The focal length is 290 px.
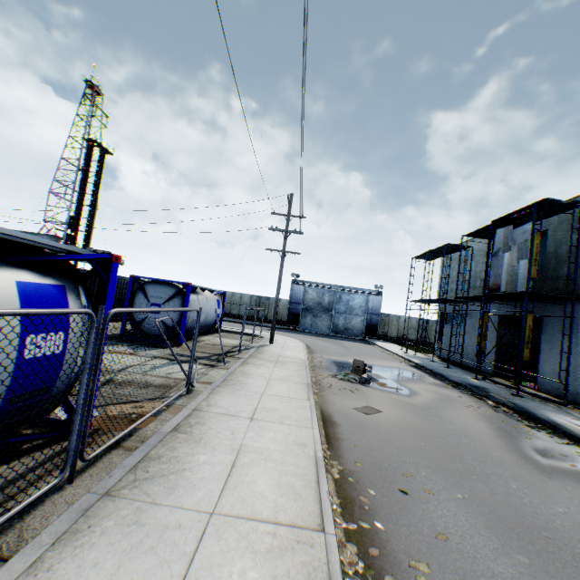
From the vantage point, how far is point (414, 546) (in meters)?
3.63

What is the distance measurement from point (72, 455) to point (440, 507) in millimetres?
5263

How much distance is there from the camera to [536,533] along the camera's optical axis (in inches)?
165

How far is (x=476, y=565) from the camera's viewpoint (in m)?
3.47

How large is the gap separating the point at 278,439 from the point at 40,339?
4156 mm

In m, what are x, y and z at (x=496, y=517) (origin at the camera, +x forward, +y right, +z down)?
(4.43, 3.15, 3.48)

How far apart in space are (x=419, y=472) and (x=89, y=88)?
6857 centimetres

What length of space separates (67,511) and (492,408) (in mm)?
13014

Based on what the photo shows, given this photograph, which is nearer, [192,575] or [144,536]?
[192,575]

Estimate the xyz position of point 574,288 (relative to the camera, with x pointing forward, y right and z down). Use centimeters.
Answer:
(1317, 1290, -6)

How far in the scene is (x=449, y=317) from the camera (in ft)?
83.9

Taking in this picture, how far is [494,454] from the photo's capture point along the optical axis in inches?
267

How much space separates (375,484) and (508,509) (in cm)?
212

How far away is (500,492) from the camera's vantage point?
16.9 ft

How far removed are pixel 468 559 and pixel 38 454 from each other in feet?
19.1

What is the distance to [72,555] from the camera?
2678mm

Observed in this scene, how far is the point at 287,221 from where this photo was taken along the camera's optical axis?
1905cm

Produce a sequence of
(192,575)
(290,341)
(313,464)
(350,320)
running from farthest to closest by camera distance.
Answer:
(350,320)
(290,341)
(313,464)
(192,575)

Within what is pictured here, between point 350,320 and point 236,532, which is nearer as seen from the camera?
point 236,532

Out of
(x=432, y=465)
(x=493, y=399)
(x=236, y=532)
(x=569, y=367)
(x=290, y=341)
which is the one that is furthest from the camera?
(x=290, y=341)

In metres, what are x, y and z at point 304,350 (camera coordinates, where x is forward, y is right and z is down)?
(18.03, 0.87, 3.75)

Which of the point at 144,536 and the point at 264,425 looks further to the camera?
the point at 264,425

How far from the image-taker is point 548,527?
4363mm
